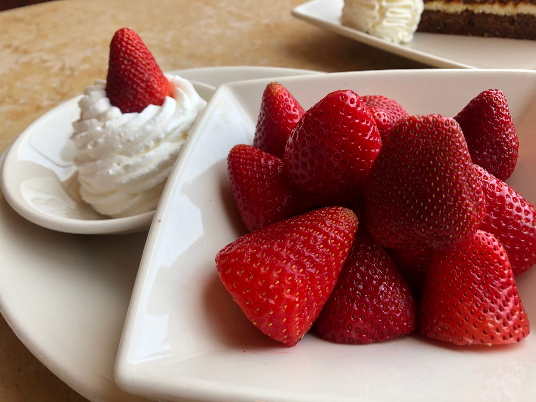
Prompt: Can you tell whether the swirl of whipped cream at column 130, row 147 is broader than 4.8 in?
[1] Yes [2] No
Response: [2] No

Prompt: Estimate the pile of strawberry at column 400, row 230's real width, not how big it looks in the image.
[1] 4.2 in [2] 2.1 in
Response: [1] 4.2 in

Prompt: Would the red strawberry at column 288, row 270 go between two walls 2 in apart?
[1] No [2] Yes
Response: [2] Yes

